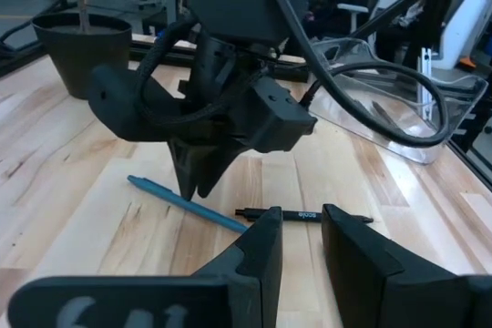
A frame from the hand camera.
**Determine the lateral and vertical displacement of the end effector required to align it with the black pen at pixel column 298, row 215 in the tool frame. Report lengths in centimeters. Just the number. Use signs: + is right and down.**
1.5, 9.5

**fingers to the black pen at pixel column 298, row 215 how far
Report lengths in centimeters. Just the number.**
19.6

